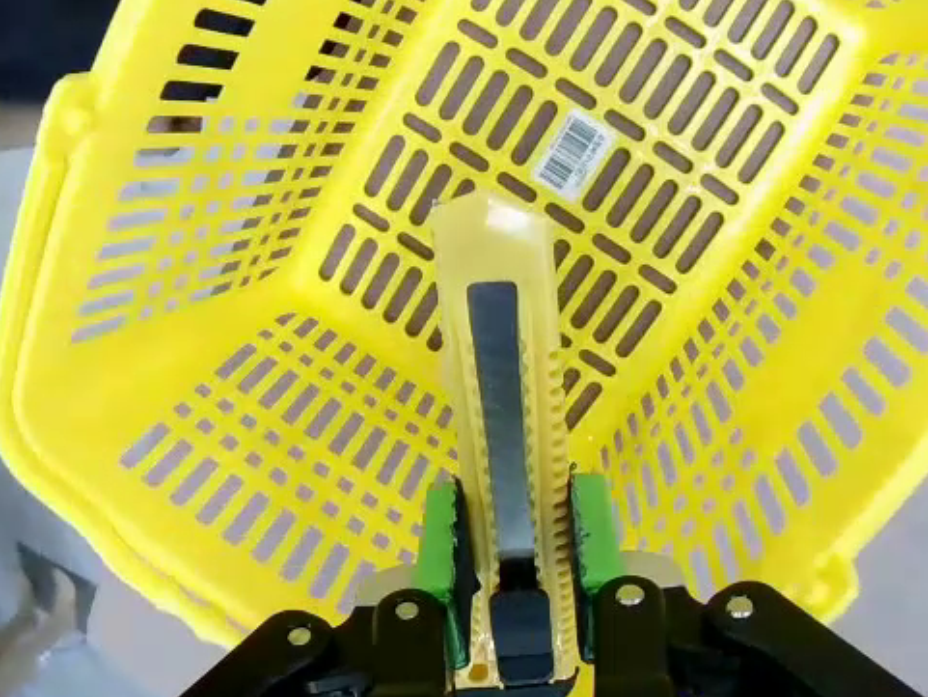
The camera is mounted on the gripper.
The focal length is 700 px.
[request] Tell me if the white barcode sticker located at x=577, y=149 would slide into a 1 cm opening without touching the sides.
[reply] no
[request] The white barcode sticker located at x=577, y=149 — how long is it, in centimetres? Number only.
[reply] 3.8
